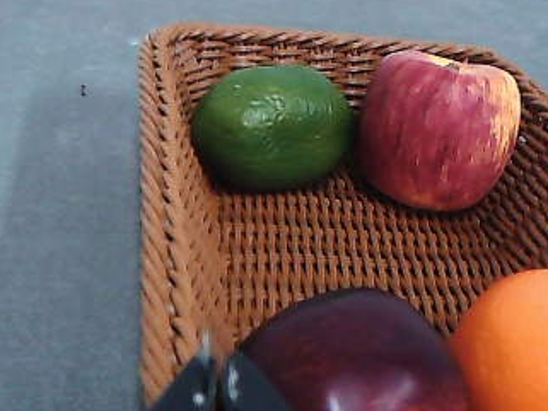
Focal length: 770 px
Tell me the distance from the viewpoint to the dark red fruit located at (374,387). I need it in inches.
7.8 in
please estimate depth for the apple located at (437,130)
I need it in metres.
0.339 m
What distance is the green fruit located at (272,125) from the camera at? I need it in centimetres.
33.9 cm
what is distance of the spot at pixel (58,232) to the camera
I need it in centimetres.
34.0 cm
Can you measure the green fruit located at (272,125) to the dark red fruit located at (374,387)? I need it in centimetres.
16.5 cm
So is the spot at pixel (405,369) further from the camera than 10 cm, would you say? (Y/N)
Y
